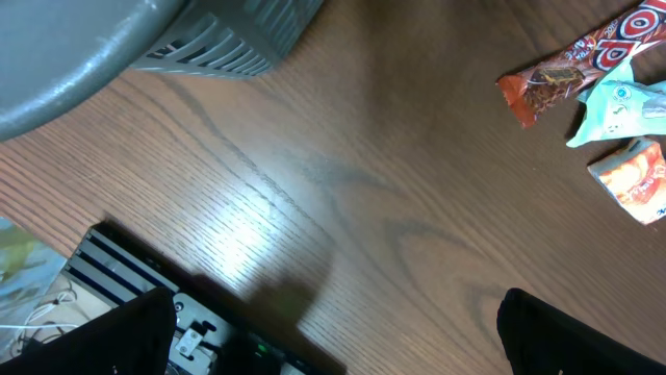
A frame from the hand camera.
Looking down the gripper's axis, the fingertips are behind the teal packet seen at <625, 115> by 8.3 in.
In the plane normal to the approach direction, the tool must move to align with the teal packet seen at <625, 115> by 9.7 in to the right and 0.1 in up.
